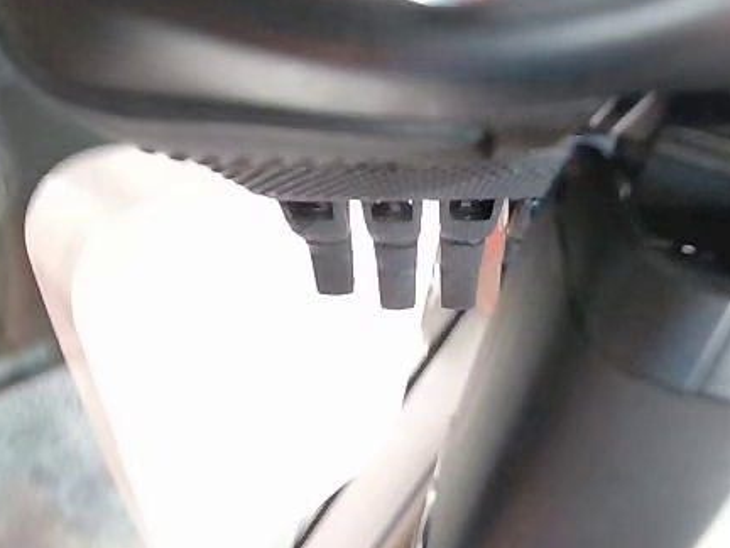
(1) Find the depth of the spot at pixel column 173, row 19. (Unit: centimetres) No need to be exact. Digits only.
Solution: 5
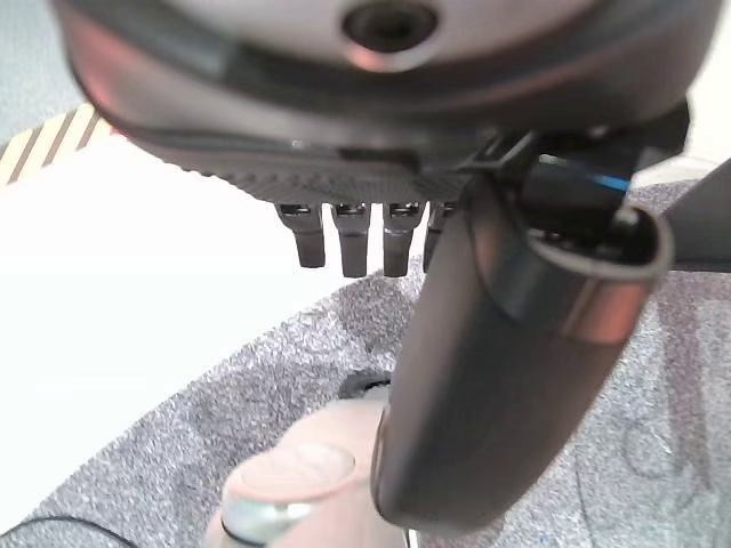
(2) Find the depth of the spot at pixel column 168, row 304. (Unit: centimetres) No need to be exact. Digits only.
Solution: 48
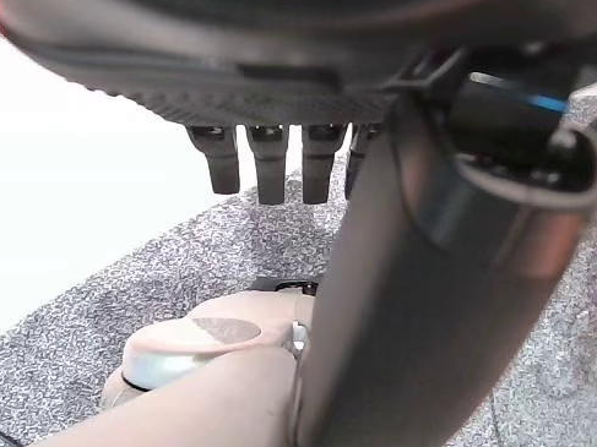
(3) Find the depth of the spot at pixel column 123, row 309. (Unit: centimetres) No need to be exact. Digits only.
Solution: 46
